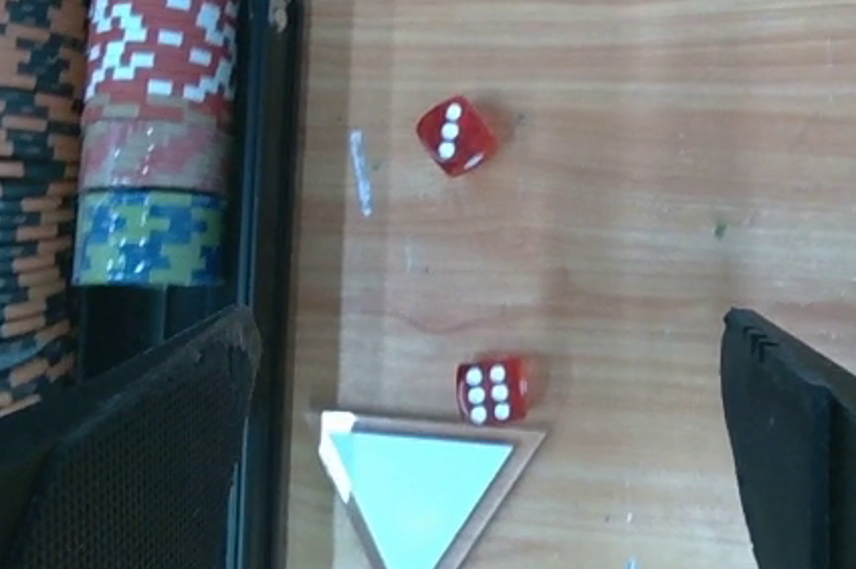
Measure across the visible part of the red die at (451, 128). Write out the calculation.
Physical size ≈ 2.0 cm
Edges: (436, 105), (476, 166)
Apparent size = √((476 - 436)² + (166 - 105)²) = 73 px
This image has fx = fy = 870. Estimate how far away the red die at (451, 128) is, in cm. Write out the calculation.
Depth = focal length · physical size / apparent size = 870 · 2.0 / 73 = 23.8 cm
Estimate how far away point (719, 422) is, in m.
0.245
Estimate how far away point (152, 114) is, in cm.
22.4
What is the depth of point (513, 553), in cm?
24.8
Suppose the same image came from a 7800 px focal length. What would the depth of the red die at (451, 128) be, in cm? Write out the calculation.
Depth = focal length · physical size / apparent size = 7800 · 2.0 / 73 = 213.7 cm
